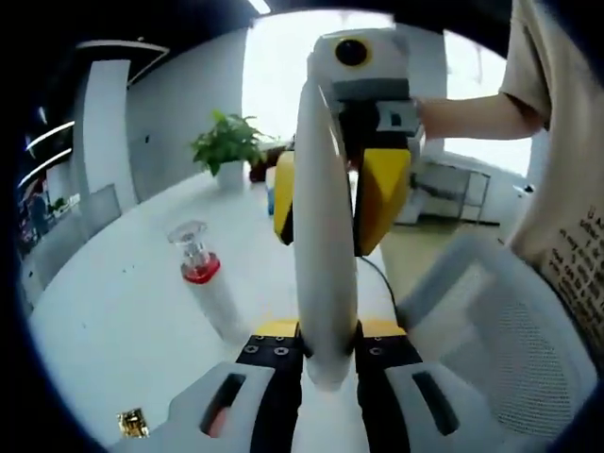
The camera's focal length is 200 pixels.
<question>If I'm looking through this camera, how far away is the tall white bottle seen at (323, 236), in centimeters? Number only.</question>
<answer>6.9</answer>
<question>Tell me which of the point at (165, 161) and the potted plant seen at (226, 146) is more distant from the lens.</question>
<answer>point at (165, 161)</answer>
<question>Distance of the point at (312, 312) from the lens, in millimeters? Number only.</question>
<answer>77</answer>
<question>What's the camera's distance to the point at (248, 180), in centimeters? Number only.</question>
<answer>94.9</answer>
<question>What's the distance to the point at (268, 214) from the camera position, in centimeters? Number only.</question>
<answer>58.0</answer>
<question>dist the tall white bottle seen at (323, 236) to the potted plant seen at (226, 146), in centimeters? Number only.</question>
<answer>82.4</answer>
